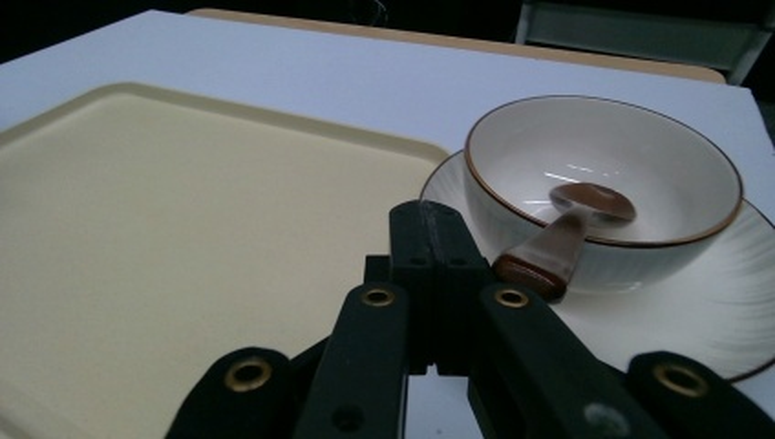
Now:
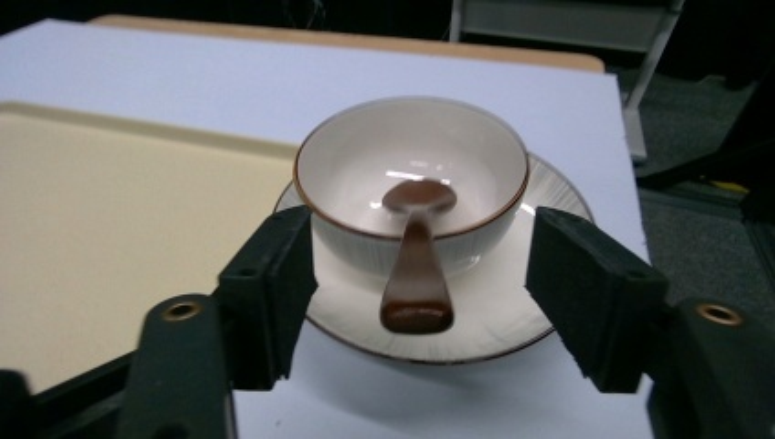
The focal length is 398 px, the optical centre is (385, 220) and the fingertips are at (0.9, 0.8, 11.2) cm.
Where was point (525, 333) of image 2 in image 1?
[733, 363]
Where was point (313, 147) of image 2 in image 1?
[483, 131]
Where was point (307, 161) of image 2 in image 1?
[479, 146]
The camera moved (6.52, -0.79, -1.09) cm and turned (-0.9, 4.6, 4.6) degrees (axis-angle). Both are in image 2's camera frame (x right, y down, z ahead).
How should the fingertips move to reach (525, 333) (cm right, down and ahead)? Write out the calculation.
Same point in image 1: (733, 363)
Lens distortion: small
Corrected for the turn = (733, 363) rotated by (0.9, -4.6, -4.6) degrees = (688, 322)
Disparity in x = 688 − 525 = 163 px
Pixels from centre = 688 − 385 = 303 px
Depth = (focal length × move right − pixels from centre × move ahead) ÷ disparity = (398 × 6.52 − 303 × (-1.09)) ÷ 163 = (2594.96 − (-330.27)) ÷ 163 = 2925.23 ÷ 163 = 17.9 cm
Right of the camera = (x − centre x) × depth ÷ focal length = (525 − 385) × 17.9 ÷ 398 = 6.3 cm
Down from the camera = (y − centre y) × depth ÷ focal length = (333 − 220) × 17.9 ÷ 398 = 5.1 cm
From the fingertips = (right, down, depth) − fingertips = (6.3, 5.1, 17.9) − (0.9, 0.8, 11.2) = (5.4, 4.3, 6.7) cm
Between the fingers? no
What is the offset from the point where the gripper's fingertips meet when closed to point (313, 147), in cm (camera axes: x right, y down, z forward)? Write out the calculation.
Same point in image 1: (483, 131)
Lens distortion: small
Corrected for the turn = (483, 131) rotated by (0.9, -4.6, -4.6) degrees = (442, 120)
Disparity in x = 442 − 313 = 129 px
Pixels from centre = 442 − 385 = 57 px
Depth = (focal length × move right − pixels from centre × move ahead) ÷ disparity = (398 × 6.52 − 57 × (-1.09)) ÷ 129 = (2594.96 − (-62.13)) ÷ 129 = 2657.09 ÷ 129 = 20.6 cm
Right of the camera = (x − centre x) × depth ÷ focal length = (313 − 385) × 20.6 ÷ 398 = -3.7 cm
Down from the camera = (y − centre y) × depth ÷ focal length = (147 − 220) × 20.6 ÷ 398 = -3.8 cm
From the fingertips = (right, down, depth) − fingertips = (-3.7, -3.8, 20.6) − (0.9, 0.8, 11.2) = (-4.6, -4.6, 9.4) cm
Between the fingers? no
